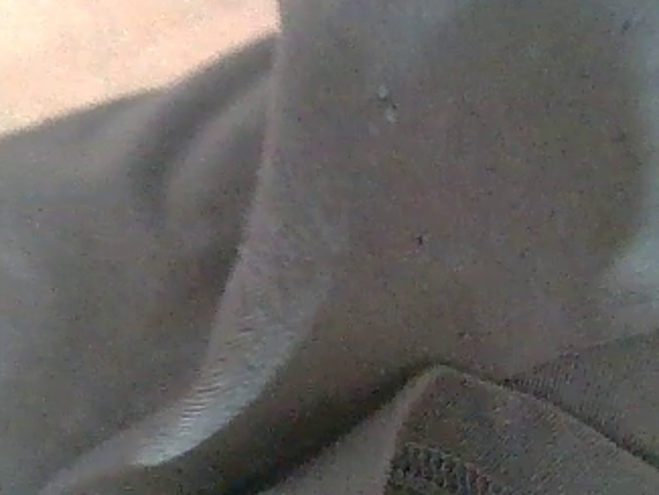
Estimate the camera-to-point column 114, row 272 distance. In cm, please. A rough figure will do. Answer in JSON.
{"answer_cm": 12}
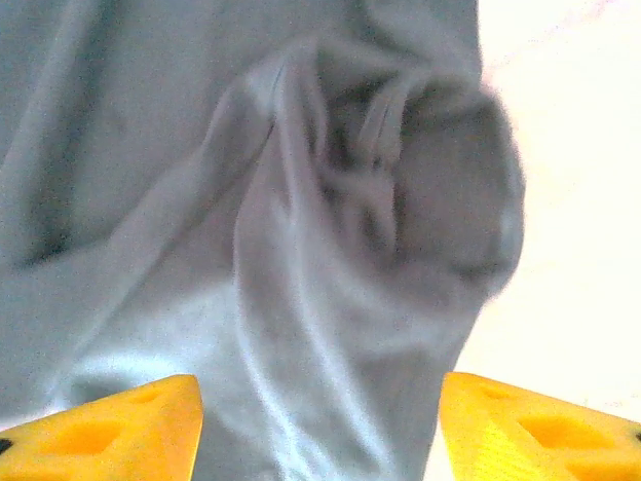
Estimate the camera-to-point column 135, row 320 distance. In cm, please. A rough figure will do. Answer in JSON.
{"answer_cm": 17}
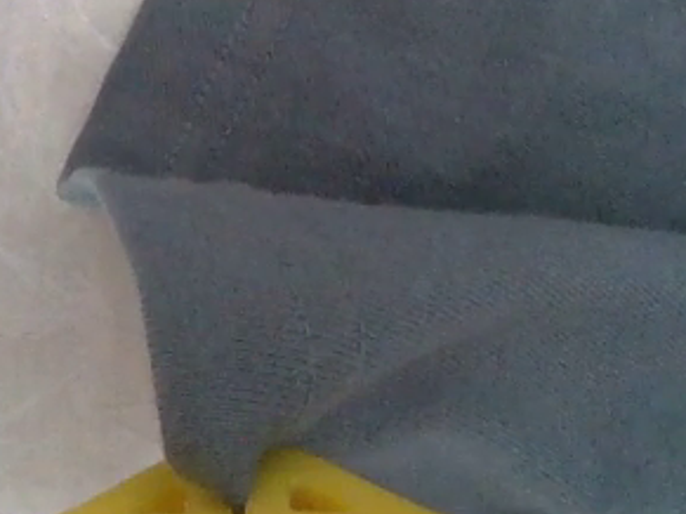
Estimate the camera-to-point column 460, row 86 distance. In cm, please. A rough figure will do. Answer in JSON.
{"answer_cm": 15}
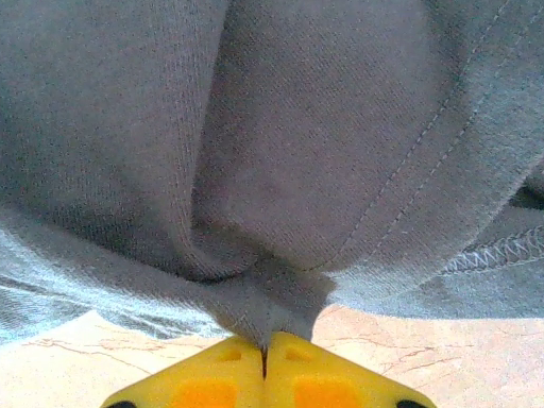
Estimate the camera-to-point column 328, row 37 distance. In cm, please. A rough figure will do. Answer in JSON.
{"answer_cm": 8}
